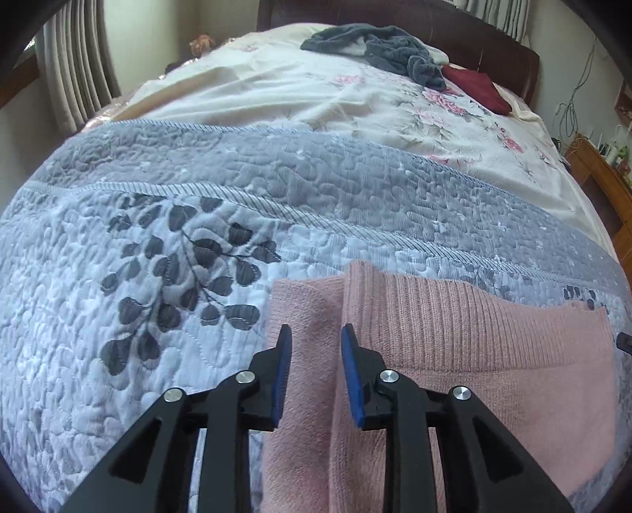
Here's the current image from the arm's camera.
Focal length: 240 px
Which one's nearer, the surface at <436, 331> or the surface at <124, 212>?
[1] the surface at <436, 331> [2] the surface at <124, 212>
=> 1
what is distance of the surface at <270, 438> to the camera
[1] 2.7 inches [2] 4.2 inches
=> 2
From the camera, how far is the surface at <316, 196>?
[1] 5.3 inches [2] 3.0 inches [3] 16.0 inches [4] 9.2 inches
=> 4
